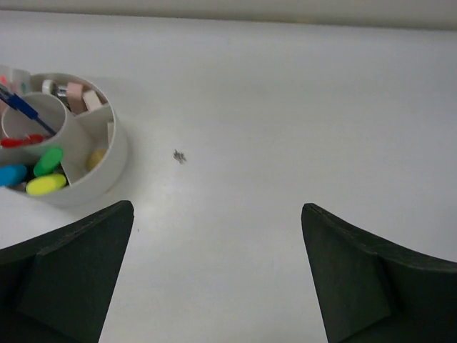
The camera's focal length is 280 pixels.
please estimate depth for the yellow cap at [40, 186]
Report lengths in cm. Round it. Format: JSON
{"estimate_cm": 28}

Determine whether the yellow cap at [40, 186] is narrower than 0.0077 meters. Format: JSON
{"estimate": false}

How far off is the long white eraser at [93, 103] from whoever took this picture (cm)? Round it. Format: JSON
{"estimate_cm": 33}

